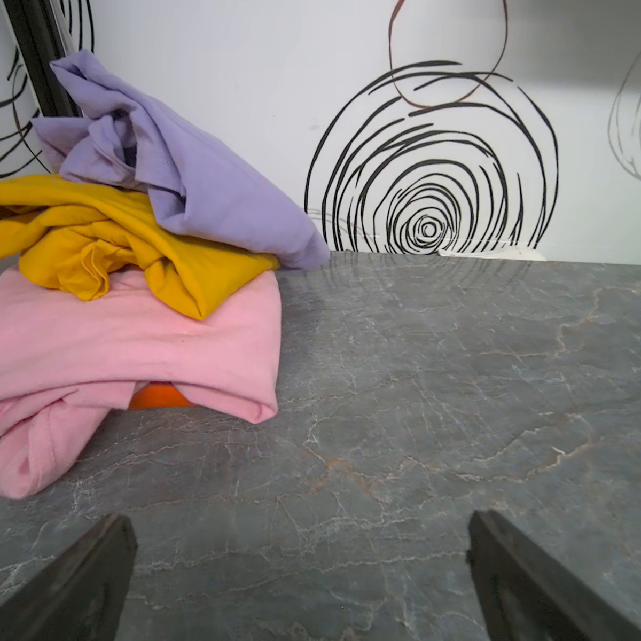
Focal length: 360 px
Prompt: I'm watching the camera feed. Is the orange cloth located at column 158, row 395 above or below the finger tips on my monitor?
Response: In the image, the orange cloth located at column 158, row 395 is above the finger tips.

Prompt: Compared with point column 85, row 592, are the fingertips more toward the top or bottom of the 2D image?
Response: The fingertips are nearer the top of the 2D image than point column 85, row 592.

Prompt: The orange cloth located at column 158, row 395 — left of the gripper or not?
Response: yep

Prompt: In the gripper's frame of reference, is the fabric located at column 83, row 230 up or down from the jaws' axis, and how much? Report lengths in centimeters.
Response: The up/down move of the end effector in its own frame that lines it up with the fabric located at column 83, row 230 is 3.4 centimeters up.

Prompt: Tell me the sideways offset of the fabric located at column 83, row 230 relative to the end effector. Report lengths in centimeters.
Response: Estimate: 13.9 centimeters to the left.

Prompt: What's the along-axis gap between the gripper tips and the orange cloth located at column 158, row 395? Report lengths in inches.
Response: I'd say 5.3 inches.

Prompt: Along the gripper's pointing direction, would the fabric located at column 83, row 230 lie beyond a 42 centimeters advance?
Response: nope

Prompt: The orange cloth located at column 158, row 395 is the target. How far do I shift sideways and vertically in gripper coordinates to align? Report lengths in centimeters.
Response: It's 9.6 centimeters to the left and 6.3 centimeters down.

